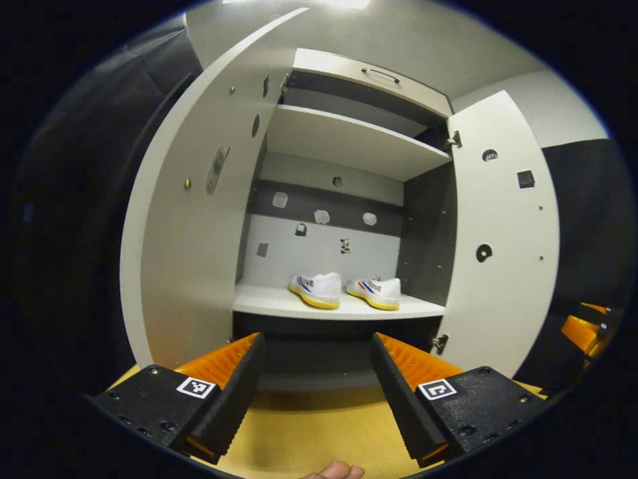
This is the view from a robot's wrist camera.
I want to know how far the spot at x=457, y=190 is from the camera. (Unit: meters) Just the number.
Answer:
0.425
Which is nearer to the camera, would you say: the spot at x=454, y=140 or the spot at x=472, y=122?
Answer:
spot at x=472, y=122
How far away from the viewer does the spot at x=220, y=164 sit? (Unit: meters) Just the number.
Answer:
0.165
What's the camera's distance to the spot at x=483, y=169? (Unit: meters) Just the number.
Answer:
0.336
